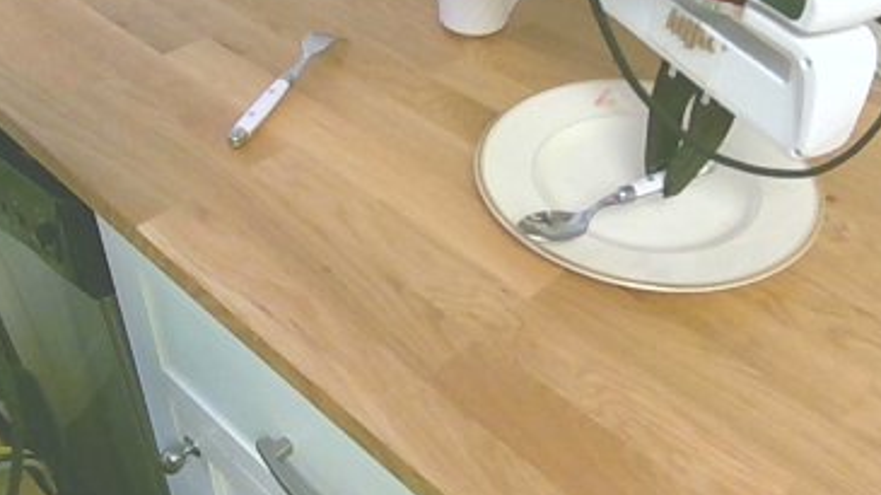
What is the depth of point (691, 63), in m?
0.587
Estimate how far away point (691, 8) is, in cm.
57.5
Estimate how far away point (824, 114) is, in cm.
50.7
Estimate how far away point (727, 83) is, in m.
0.564
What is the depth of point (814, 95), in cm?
50.5
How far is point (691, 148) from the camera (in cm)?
61.7
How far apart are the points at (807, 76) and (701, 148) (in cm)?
11.7
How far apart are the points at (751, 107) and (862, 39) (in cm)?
7.3
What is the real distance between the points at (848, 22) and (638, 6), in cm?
15.5
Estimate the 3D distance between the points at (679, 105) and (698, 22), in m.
0.063
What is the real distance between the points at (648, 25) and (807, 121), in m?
0.135
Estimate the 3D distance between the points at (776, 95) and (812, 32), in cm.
5.0
